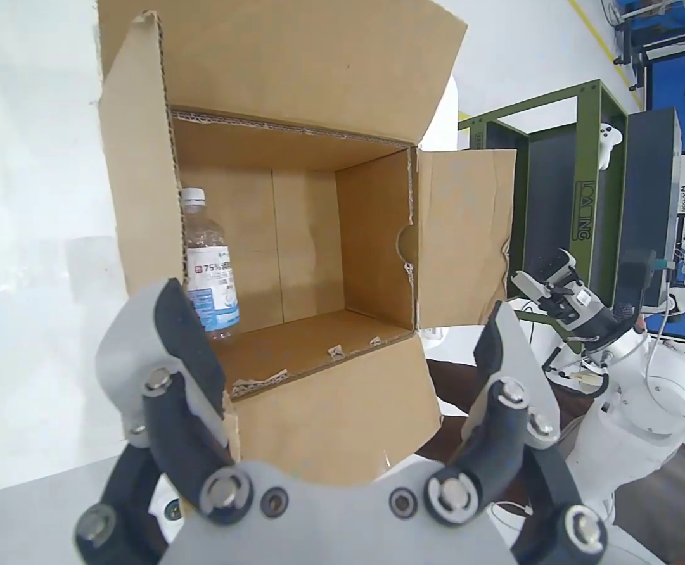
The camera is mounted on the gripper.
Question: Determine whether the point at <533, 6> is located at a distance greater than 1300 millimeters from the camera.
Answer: yes

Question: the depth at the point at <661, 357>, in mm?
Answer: approximately 364 millimeters

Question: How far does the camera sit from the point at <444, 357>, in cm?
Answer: approximately 176.0 centimeters

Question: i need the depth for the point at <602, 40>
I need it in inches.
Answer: approximately 120.3 inches

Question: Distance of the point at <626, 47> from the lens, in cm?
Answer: approximately 315.5 centimeters

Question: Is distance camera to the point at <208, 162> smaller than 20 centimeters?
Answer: no

